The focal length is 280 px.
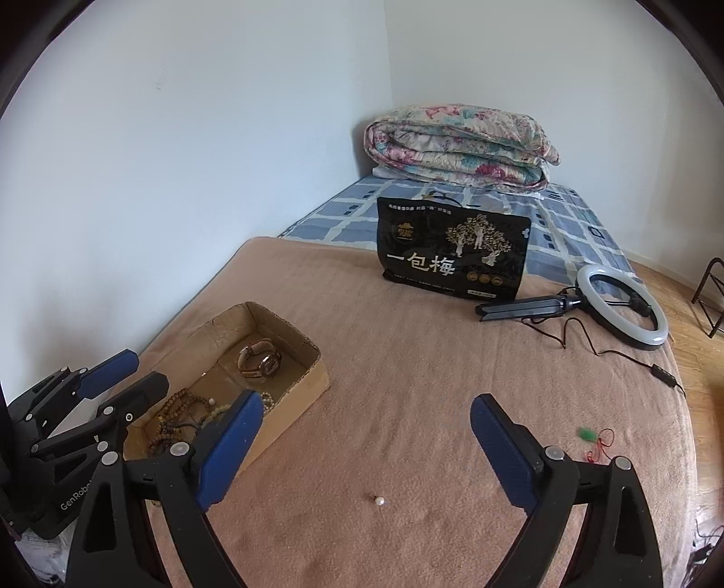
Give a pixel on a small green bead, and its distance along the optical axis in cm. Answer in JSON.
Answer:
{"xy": [586, 435], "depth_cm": 23.7}

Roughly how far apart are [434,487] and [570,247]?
700 mm

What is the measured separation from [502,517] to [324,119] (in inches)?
40.89

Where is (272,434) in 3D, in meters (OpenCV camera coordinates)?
(-0.099, 0.130, 0.272)

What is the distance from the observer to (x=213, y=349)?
359 millimetres

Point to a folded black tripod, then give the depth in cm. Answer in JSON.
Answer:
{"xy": [529, 307], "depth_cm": 38.5}

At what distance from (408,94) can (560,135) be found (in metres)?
0.83

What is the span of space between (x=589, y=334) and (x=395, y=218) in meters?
0.38

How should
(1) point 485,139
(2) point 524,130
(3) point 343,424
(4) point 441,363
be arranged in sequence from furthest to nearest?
(1) point 485,139 > (2) point 524,130 > (4) point 441,363 > (3) point 343,424

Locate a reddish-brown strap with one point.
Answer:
(258,360)

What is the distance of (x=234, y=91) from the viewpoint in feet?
1.37

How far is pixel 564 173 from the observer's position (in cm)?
104.8

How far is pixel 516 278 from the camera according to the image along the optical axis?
37.0 cm

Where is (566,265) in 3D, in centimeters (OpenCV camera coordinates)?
(47.5, -11.4, 52.0)

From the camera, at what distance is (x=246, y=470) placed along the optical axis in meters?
0.26

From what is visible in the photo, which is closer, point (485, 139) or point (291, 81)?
point (291, 81)

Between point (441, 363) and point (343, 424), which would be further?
point (441, 363)

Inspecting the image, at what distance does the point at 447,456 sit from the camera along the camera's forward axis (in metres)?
0.26

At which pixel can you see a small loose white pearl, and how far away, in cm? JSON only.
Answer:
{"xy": [379, 501], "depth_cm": 22.6}

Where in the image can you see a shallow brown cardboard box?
(312, 362)

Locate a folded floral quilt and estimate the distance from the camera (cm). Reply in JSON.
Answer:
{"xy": [462, 145], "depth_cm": 84.1}

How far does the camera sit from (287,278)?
517mm

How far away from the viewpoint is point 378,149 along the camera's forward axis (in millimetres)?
939
